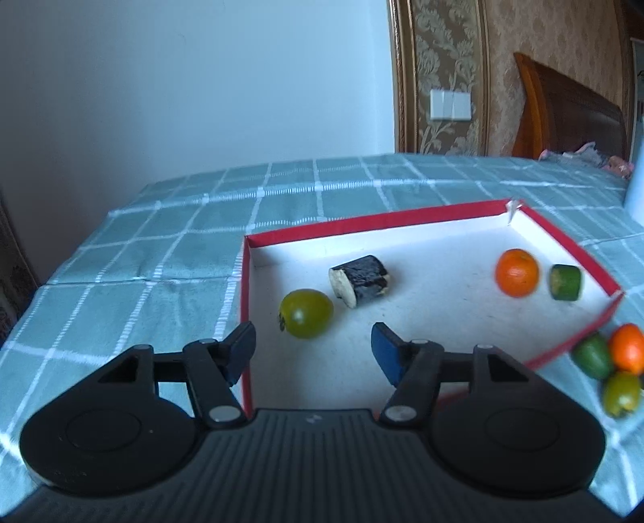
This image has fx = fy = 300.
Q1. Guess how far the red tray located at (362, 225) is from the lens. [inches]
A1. 11.0 inches

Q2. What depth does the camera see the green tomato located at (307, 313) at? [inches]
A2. 7.3 inches

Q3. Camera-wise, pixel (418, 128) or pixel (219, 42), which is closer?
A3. pixel (219, 42)

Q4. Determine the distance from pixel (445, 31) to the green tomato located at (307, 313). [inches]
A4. 35.8 inches

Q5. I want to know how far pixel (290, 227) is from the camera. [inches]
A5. 10.6 inches

